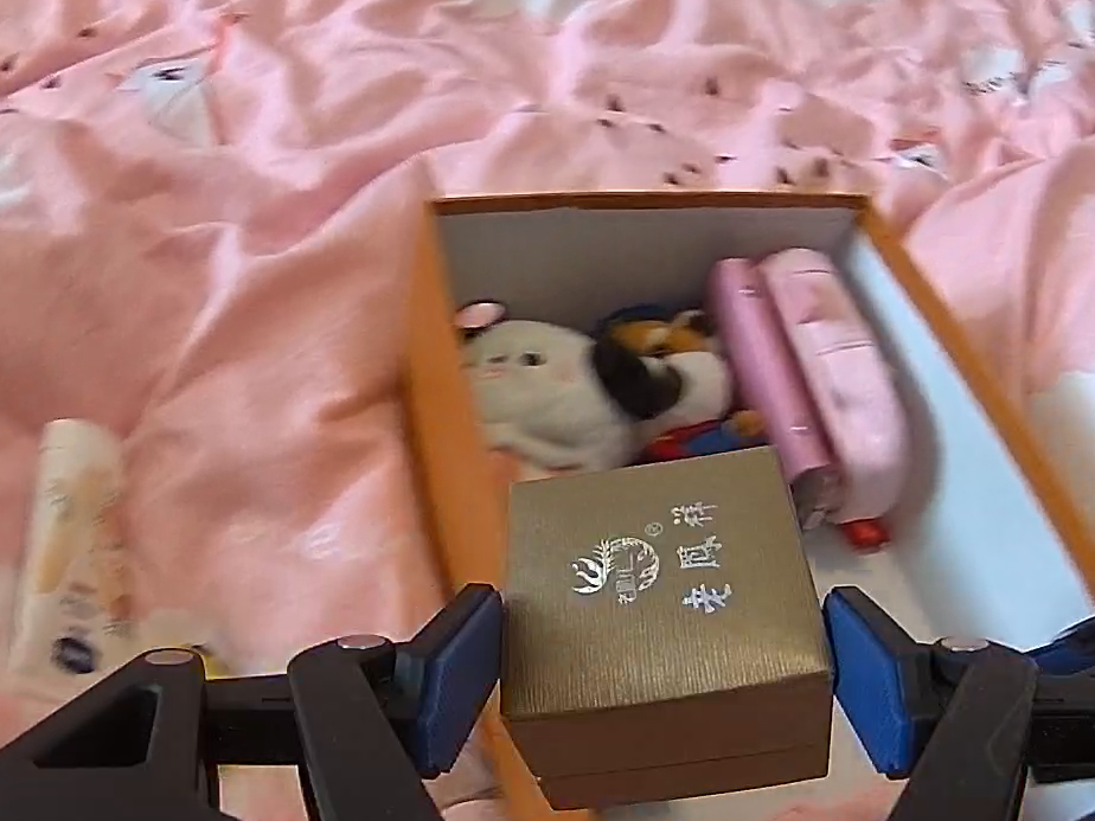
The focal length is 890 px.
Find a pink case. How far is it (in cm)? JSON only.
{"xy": [766, 370], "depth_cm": 37.8}
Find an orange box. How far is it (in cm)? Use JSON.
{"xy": [990, 552], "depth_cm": 36.2}
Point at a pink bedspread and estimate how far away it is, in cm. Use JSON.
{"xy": [120, 151], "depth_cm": 38.0}
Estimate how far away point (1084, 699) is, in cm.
9.0
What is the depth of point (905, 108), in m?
0.687
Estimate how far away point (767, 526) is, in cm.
14.9
